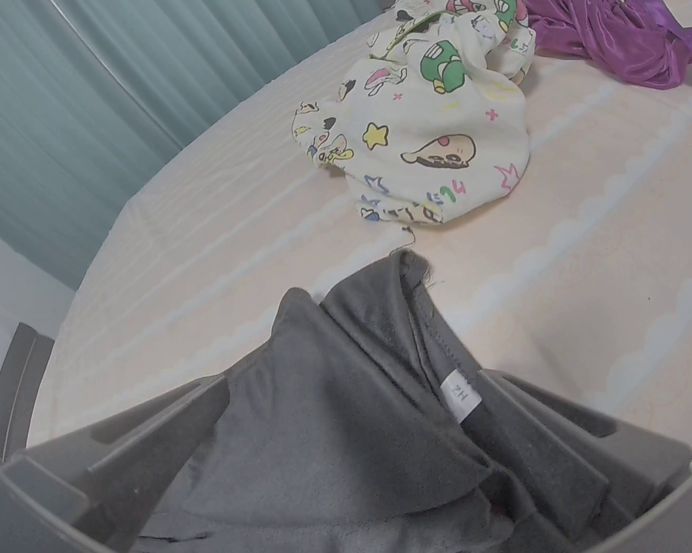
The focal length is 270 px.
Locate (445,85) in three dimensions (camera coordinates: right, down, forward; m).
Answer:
(0.071, -0.133, 0.156)

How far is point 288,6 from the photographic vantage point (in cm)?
92.1

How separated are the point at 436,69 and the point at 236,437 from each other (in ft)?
0.94

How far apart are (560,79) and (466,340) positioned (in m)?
0.29

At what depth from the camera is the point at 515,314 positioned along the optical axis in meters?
0.13

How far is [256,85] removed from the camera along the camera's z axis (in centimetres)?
117.3

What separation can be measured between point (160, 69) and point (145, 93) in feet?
0.51

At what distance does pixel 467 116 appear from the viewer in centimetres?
15.3

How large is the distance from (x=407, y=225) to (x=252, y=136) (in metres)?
0.50

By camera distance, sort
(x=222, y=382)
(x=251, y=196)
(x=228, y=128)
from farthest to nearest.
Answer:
(x=228, y=128) > (x=251, y=196) > (x=222, y=382)

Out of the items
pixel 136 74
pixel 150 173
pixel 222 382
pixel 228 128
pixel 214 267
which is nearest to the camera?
pixel 222 382

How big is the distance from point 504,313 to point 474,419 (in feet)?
0.19

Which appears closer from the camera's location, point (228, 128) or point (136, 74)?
point (228, 128)

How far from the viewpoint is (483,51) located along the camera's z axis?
5.68 inches

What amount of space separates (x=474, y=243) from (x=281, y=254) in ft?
0.55

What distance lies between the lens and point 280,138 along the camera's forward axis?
1.392 ft

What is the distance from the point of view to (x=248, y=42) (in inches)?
39.40

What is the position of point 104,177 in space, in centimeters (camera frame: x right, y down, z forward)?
(-151.4, -56.9, 126.7)

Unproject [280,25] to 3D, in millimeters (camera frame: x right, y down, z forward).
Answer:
(-330, -1226, 984)

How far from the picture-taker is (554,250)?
0.13 metres

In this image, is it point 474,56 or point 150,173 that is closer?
point 474,56

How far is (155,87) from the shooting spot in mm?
1011
